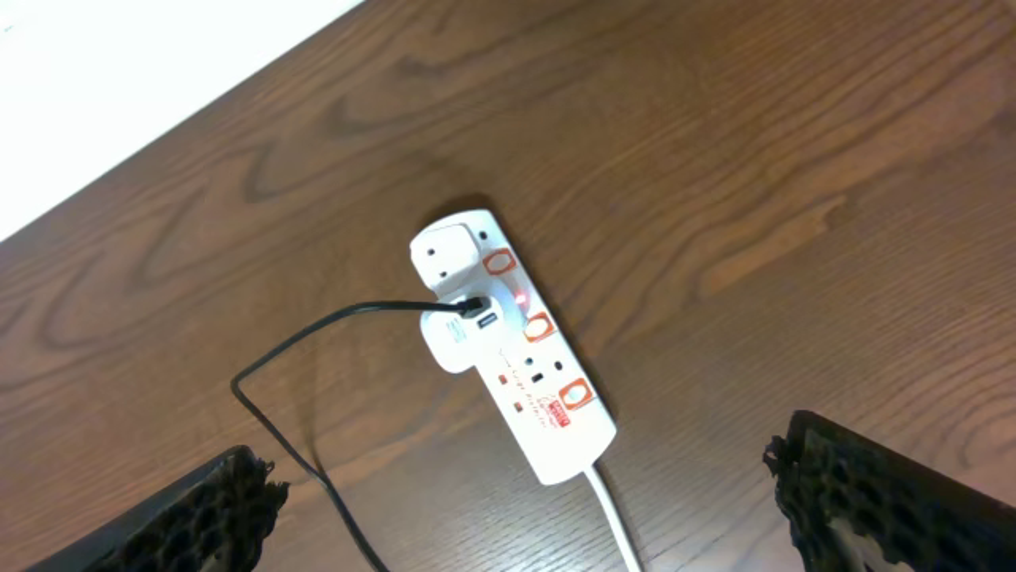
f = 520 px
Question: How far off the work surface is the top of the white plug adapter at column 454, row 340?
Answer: 61mm

